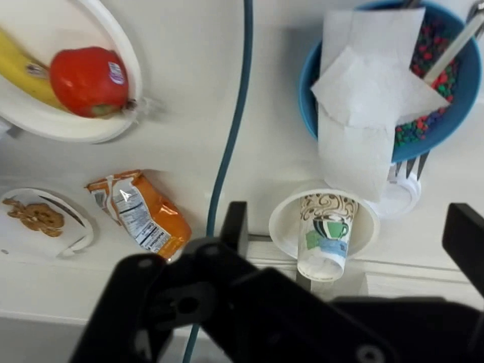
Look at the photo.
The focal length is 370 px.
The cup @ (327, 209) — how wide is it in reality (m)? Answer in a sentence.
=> To grasp the cup @ (327, 209), the gripper must open about 0.068 metres.
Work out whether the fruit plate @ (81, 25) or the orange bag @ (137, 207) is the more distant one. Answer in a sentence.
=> Of the fruit plate @ (81, 25) and the orange bag @ (137, 207), the one sitting further away is the orange bag.
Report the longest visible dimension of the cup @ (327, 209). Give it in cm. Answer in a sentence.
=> The estimate for the length of the cup @ (327, 209) is 12.2 centimetres.
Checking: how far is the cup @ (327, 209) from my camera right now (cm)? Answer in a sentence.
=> Looking through the camera, the cup @ (327, 209) is about 51.0 centimetres away.
